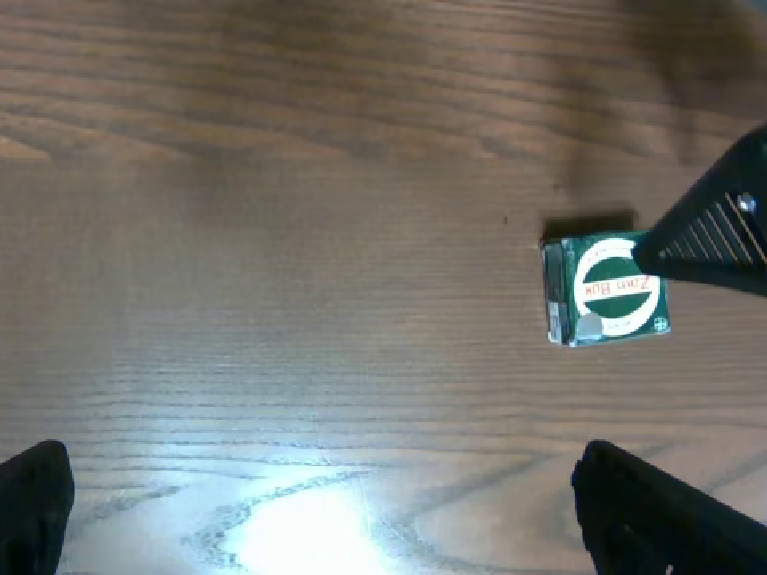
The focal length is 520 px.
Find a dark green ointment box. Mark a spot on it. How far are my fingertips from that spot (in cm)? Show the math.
Where the fingertips would meet: pixel (315, 472), depth ≈ 9.5 cm
Dark green ointment box: pixel (606, 297), depth ≈ 29.2 cm
Ahead = object depth - fingertip depth = 29.2 - 9.5 = 19.7 cm
Right of the fingertips ≈ 16.2 cm
Down from the fingertips ≈ -2.9 cm
Straight-line distance = √(ahead² + right² + down²) = √(19.7² + 16.2² + (-2.9)²) = 25.7 cm
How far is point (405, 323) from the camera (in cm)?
30.4
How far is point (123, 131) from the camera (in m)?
0.281
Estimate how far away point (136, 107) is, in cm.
28.1
